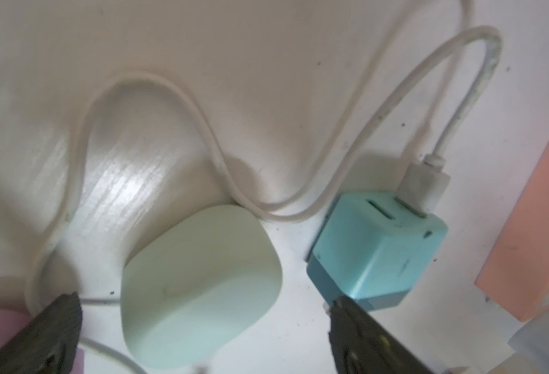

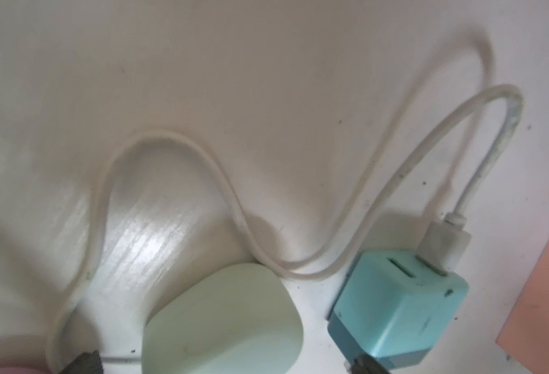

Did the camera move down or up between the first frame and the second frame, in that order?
Up
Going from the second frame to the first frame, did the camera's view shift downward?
Yes
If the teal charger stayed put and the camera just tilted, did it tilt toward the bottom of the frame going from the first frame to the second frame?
No
